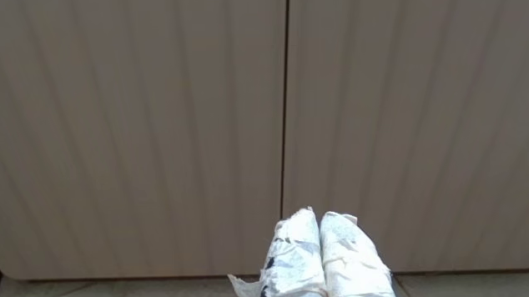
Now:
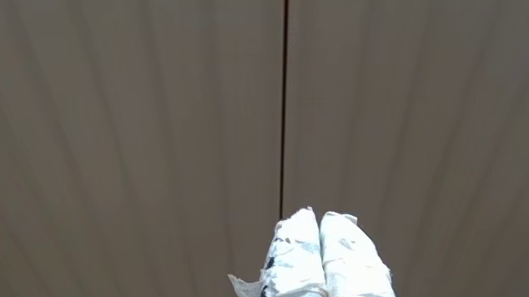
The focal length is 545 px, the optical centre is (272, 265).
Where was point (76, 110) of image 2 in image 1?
[104, 35]
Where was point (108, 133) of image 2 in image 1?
[131, 58]
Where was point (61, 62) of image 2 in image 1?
out of view
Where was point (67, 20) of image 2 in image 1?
out of view
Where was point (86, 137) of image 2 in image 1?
[112, 62]
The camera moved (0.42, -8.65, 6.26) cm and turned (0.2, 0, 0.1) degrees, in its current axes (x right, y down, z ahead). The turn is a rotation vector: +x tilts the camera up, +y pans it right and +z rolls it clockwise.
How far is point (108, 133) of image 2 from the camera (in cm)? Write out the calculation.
Match in image 1: (131, 58)
Lens distortion: small
With the camera's turn undone = (131, 58) rotated by (-0.2, 0, -0.1) degrees = (131, 60)
Shift in y = 60 - 133 = -73 px
Pixels from centre = 60 - 265 = -205 px
Depth = (focal length * move down - pixels from centre * move ahead) / shift = (545 * (-8.65) - (-205) * 6.26) / (-73) = (-4714.25 - (-1283.3)) / (-73) = -3430.95 / (-73) = 47.0 cm
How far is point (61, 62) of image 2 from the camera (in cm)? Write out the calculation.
Match in image 1: out of view, so can't triangulate
Estimated depth ~ 40.8 cm
